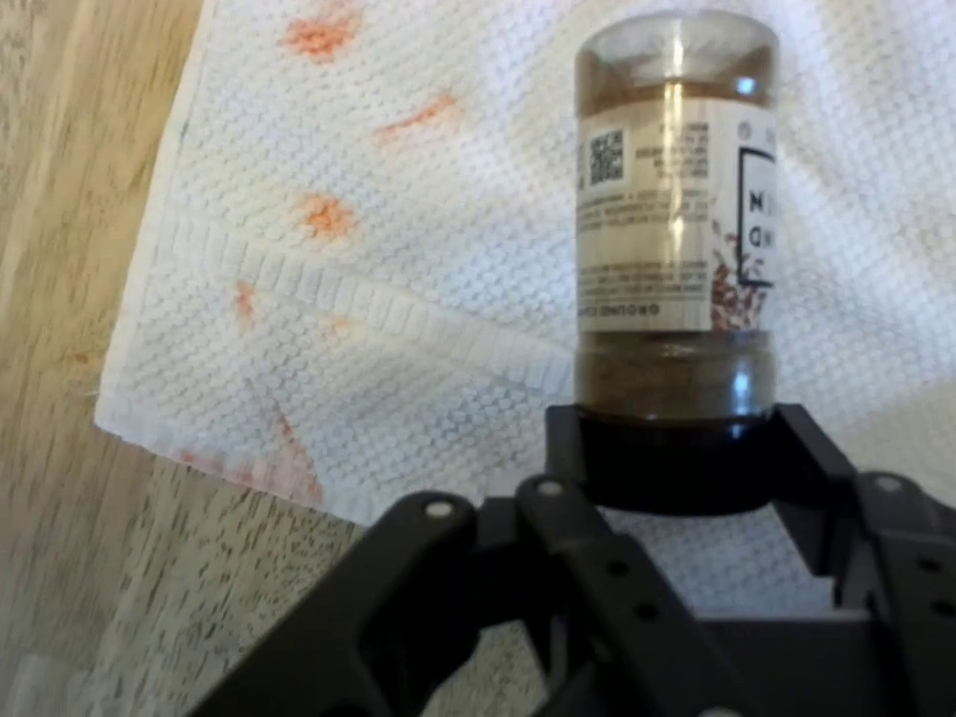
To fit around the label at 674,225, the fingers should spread 4.4 cm.
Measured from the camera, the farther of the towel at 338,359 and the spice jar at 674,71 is the towel.
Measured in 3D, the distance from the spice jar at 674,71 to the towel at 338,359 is 13.0 cm.
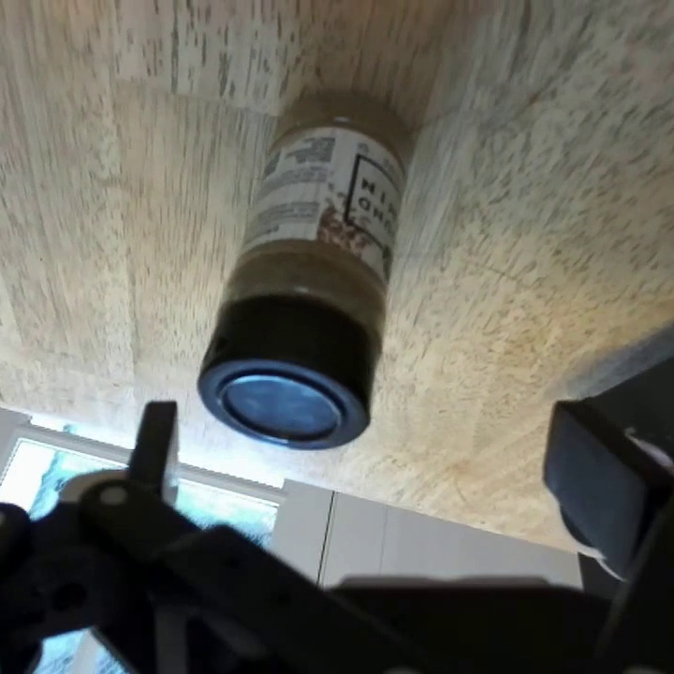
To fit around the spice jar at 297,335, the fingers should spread 3.9 cm.
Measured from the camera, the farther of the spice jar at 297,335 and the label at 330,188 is the label.
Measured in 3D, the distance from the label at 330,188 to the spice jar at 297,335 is 4.8 cm.
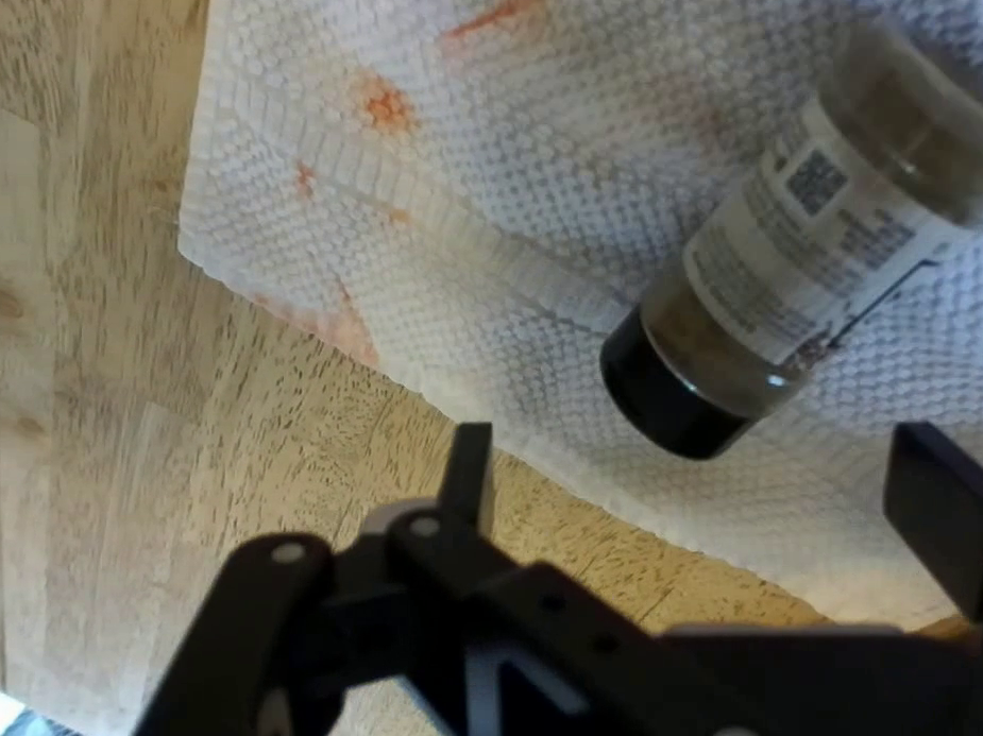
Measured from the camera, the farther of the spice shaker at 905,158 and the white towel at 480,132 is the white towel.
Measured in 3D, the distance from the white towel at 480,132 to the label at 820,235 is 9.6 cm.
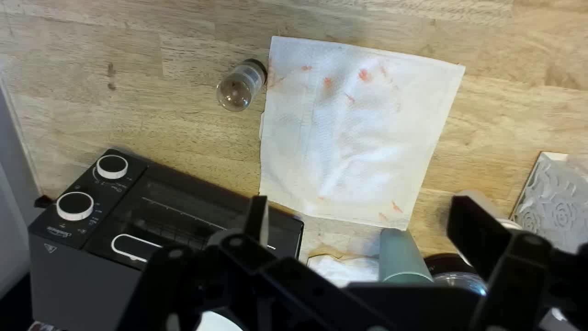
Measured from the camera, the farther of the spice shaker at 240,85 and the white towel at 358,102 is the white towel.
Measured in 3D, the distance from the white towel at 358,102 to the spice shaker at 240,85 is 18.8 cm.
